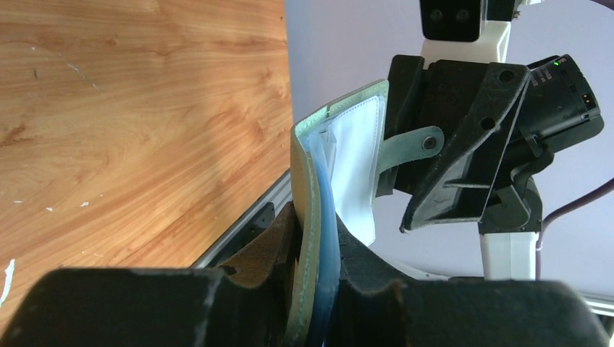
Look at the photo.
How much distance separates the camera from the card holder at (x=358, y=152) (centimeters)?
16.1 centimeters
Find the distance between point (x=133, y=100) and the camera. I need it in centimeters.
29.5 centimeters
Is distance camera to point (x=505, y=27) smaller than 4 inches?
no
